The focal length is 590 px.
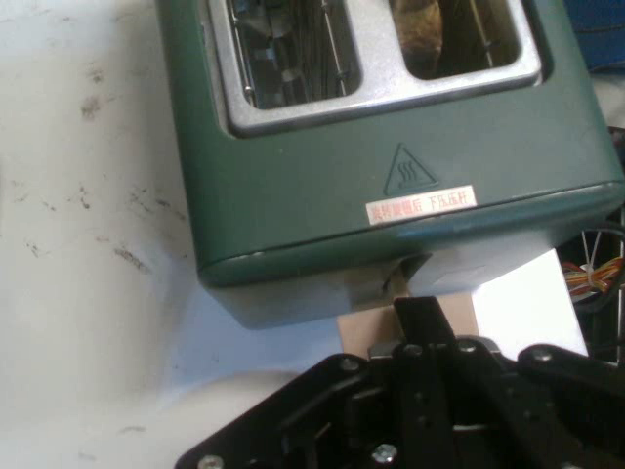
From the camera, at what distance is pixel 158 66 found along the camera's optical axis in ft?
1.156

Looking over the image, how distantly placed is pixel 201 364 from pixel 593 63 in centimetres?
86.0

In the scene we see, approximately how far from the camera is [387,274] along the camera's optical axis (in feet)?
0.638

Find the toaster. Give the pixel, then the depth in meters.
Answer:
(322, 195), 0.164 meters

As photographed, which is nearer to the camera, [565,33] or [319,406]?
[319,406]

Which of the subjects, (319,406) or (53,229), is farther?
(53,229)

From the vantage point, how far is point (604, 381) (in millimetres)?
127

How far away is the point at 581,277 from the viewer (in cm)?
61.1

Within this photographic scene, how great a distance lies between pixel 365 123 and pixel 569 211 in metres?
0.063

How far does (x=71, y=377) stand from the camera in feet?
1.001

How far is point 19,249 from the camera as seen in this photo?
0.322 meters

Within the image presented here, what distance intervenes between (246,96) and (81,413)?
207mm

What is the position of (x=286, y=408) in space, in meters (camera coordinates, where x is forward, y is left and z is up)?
(0.120, 0.005, -0.036)

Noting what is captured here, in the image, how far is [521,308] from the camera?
1.042 ft

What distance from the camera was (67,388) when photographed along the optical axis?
30.4cm

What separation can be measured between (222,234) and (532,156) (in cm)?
9.0

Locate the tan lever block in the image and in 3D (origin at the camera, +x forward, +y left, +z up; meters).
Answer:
[377,327], at (0.187, -0.020, -0.030)

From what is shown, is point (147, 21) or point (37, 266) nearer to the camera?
point (37, 266)

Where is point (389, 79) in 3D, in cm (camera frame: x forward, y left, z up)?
(17.3, -2.2, 4.5)
